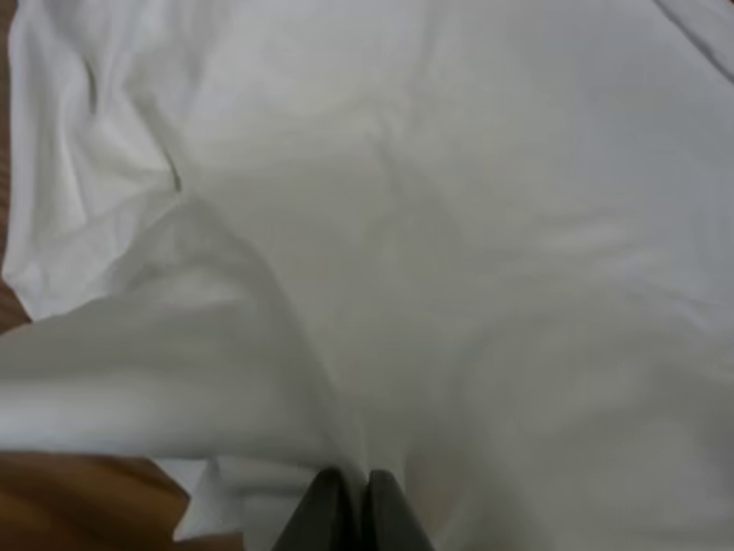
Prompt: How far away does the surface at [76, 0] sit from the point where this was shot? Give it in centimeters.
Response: 28.6

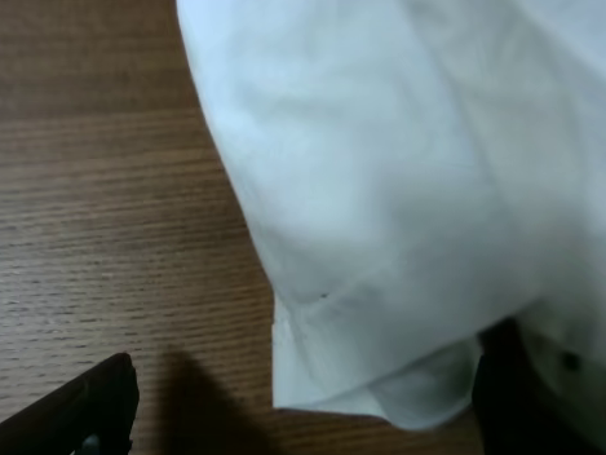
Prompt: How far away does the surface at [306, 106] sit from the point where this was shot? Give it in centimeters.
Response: 13.6

